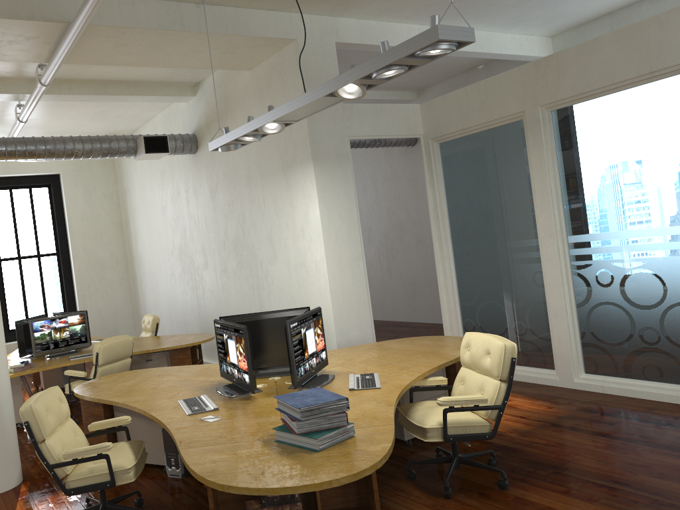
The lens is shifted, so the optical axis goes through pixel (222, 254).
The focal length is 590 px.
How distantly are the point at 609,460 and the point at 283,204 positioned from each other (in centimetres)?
419

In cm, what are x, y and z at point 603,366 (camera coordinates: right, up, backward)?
(381, -111, -587)

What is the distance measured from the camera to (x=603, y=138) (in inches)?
222

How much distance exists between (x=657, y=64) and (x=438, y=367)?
3296 millimetres

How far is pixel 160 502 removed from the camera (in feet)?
14.9

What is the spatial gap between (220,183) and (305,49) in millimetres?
2506

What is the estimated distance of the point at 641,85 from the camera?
530 centimetres

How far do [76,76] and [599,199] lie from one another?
6.28 m

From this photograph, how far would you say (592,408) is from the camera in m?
5.42

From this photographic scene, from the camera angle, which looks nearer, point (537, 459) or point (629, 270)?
point (537, 459)

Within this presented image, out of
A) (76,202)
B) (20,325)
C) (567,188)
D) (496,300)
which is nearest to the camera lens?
(567,188)

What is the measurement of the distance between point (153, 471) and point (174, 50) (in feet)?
14.3

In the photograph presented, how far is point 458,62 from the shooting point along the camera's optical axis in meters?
9.53

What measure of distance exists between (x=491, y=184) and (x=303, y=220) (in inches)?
85.7

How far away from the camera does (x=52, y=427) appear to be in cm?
406

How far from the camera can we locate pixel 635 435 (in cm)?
466

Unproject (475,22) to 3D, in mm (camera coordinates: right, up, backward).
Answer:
(3320, 3049, -7735)

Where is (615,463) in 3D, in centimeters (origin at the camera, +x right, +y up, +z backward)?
(281, -149, -420)

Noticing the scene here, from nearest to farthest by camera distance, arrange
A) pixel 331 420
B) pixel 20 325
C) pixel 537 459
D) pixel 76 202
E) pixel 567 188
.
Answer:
pixel 331 420
pixel 537 459
pixel 567 188
pixel 20 325
pixel 76 202

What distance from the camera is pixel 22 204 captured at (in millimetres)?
19627

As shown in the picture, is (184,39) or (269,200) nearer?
(184,39)

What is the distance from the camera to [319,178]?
21.8 ft

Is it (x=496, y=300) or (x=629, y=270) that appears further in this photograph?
(x=496, y=300)
